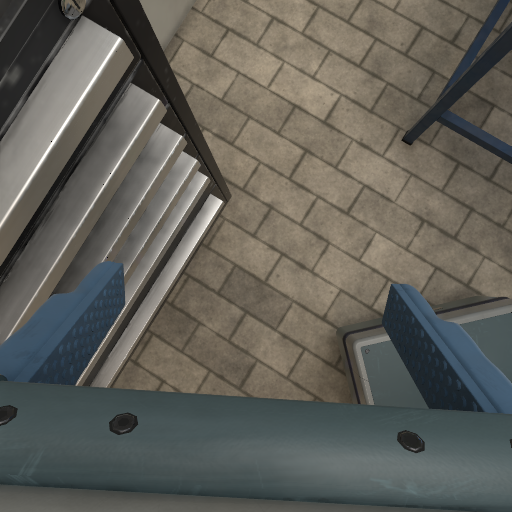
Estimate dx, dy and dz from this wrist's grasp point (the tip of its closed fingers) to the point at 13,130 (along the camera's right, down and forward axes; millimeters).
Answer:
(-169, -103, 103)

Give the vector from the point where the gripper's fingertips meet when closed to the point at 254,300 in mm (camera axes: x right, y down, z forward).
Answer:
(-5, 121, 1015)

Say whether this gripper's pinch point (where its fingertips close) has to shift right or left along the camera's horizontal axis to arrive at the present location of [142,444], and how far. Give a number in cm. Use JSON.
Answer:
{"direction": "left", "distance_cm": 1.9}

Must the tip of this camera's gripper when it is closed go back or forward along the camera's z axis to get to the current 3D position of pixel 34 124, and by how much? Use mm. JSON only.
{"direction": "forward", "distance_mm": 103}

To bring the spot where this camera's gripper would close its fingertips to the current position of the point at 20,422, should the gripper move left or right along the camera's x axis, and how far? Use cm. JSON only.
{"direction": "left", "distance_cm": 4.0}

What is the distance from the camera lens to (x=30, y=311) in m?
0.36

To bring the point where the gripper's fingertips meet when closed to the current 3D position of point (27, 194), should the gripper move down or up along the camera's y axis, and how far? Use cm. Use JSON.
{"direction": "up", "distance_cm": 5.9}

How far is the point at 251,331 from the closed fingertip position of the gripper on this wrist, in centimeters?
103.3

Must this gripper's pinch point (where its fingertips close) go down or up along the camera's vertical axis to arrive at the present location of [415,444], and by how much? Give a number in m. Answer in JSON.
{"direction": "down", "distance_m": 0.017}

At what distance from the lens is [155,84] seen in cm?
40.3

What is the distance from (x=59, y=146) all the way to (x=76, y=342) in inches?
8.02

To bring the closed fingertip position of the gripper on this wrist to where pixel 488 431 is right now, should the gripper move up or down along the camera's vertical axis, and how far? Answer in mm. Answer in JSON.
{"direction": "down", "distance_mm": 17}

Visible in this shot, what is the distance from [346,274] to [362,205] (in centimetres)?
21.9

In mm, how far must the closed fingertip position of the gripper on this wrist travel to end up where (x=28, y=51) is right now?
224

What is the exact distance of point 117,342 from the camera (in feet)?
2.75

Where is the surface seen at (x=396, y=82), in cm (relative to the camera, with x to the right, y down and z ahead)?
(43.9, -54.3, 119.8)

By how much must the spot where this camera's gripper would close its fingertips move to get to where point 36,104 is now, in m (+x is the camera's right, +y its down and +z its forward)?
(-0.153, -0.121, 0.103)

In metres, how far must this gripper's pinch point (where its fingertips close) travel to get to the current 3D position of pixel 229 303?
1.03

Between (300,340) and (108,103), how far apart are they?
94.7cm

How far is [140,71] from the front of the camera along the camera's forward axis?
1.202 feet
